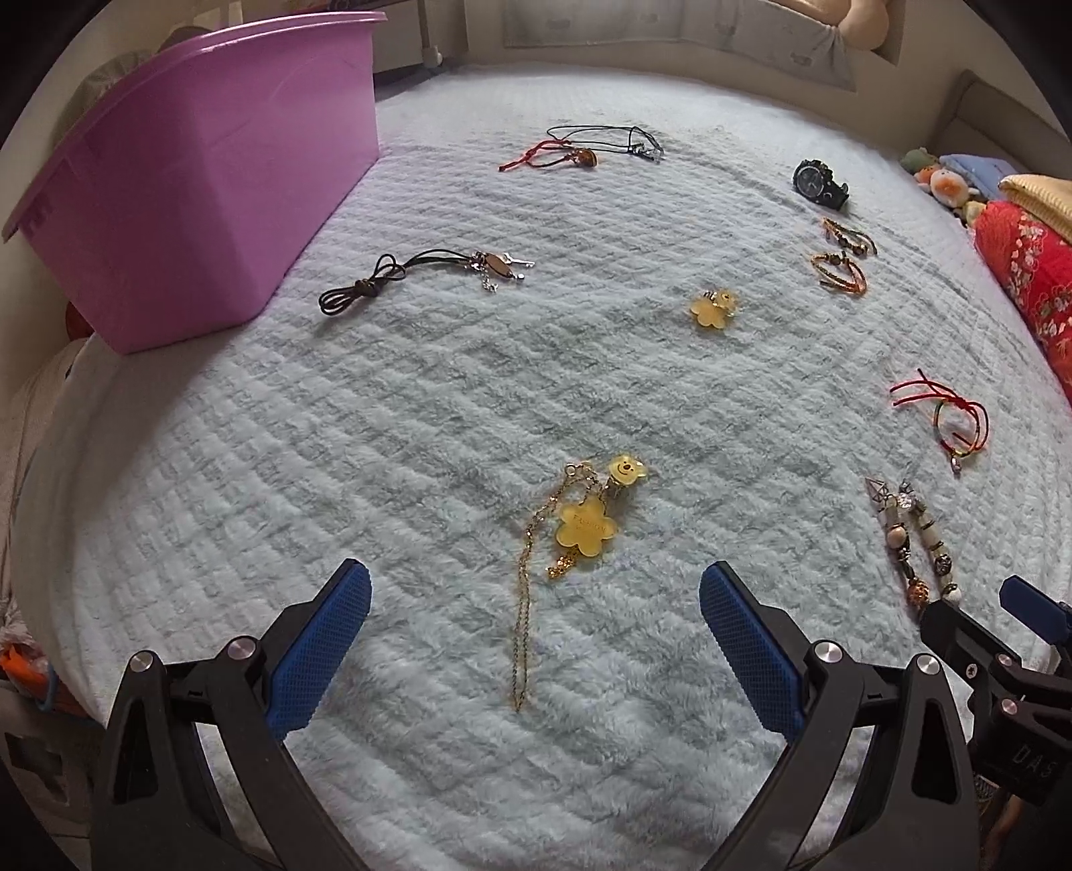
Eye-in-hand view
Jaw opening for the yellow flower charm seen at column 586, row 527? Round it.

Looks like 0.02 m.

Can you estimate how far the yellow flower charm seen at column 586, row 527 is from the black watch seen at column 813, row 179? Round it.

About 0.46 m.

Distance of the black watch seen at column 813, row 179 from the lens? Round it.

Maybe 0.30 m.

For this image, determine the depth of the yellow flower charm seen at column 586, row 527. Round it.

Approximately 0.14 m.

